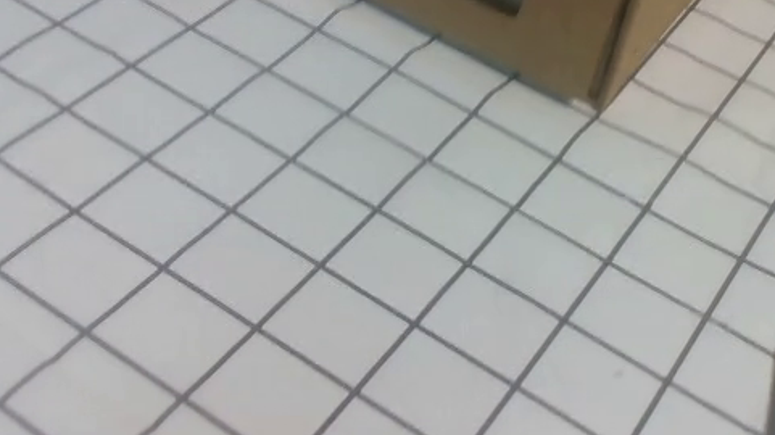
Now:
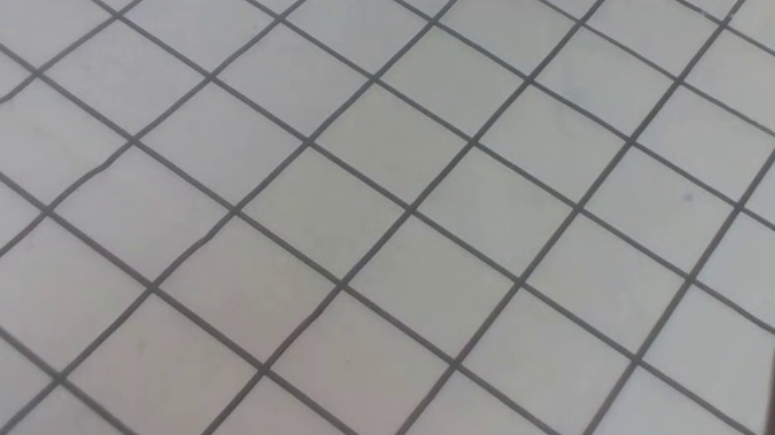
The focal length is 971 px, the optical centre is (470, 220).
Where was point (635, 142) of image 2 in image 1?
[568, 321]
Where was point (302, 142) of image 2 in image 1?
[249, 328]
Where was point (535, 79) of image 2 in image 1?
[473, 263]
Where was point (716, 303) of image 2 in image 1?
out of view
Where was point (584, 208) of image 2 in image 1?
[520, 386]
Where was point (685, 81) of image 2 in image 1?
[613, 262]
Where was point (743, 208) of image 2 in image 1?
[671, 383]
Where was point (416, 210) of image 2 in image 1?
[360, 392]
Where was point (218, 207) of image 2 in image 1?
[166, 395]
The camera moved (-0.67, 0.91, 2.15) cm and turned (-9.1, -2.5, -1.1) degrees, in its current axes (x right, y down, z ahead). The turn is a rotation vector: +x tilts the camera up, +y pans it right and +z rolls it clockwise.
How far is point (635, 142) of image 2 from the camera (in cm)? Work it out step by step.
In image 1: (568, 321)
Lens distortion: small
Corrected for the turn = (568, 321) rotated by (9.1, 2.5, 1.1) degrees = (610, 169)
Shift in y = 169 - 142 = 27 px
Pixels from centre = 169 - 220 = -51 px
Depth = (focal length · move down - pixels from centre · move ahead) / shift = (971 · 0.91 - (-51) · 2.15) / 27 = (883.61 - (-109.65)) / 27 = 993.26 / 27 = 36.8 cm
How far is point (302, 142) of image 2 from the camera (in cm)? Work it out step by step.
In image 1: (249, 328)
Lens distortion: small
Corrected for the turn = (249, 328) rotated by (9.1, 2.5, 1.1) degrees = (294, 169)
Shift in y = 169 - 142 = 27 px
Pixels from centre = 169 - 220 = -51 px
Depth = (focal length · move down - pixels from centre · move ahead) / shift = (971 · 0.91 - (-51) · 2.15) / 27 = (883.61 - (-109.65)) / 27 = 993.26 / 27 = 36.8 cm
